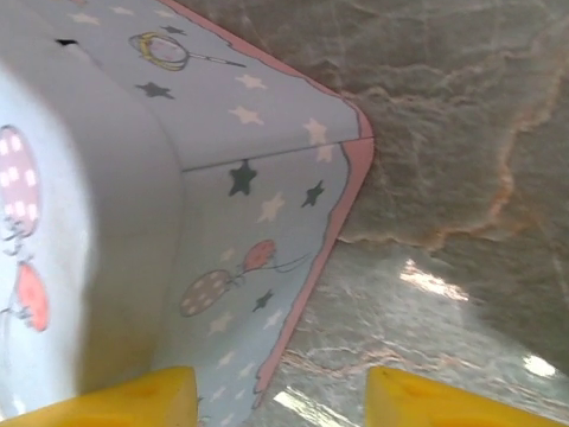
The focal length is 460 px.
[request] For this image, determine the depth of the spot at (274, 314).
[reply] It's about 12.3cm away.
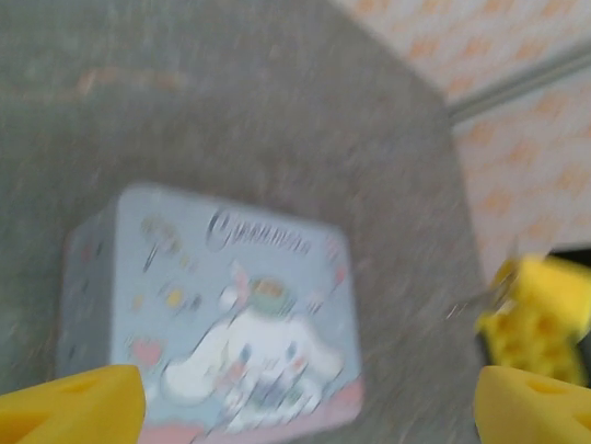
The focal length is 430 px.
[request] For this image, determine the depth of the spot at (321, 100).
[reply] It's about 49.2cm away.
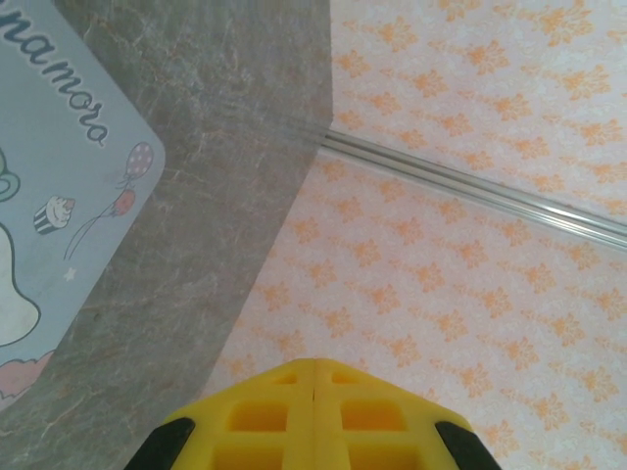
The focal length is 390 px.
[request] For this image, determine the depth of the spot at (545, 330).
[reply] It's about 66.1cm away.
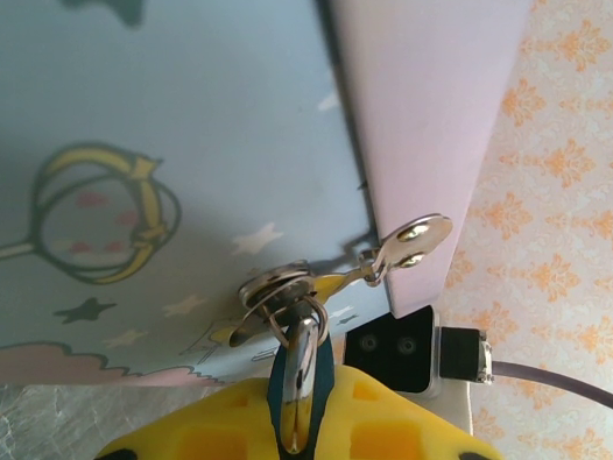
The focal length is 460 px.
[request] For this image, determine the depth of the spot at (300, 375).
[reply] It's about 6.8cm away.
